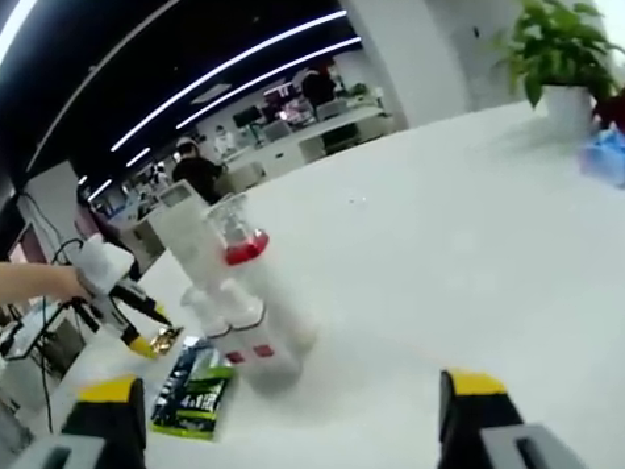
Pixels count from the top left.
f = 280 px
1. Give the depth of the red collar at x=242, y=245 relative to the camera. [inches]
9.0 in
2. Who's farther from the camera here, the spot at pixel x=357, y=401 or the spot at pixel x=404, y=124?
the spot at pixel x=404, y=124
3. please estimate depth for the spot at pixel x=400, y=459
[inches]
5.3 in
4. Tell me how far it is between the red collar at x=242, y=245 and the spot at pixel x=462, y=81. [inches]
119.0 in
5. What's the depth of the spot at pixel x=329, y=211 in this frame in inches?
22.5 in
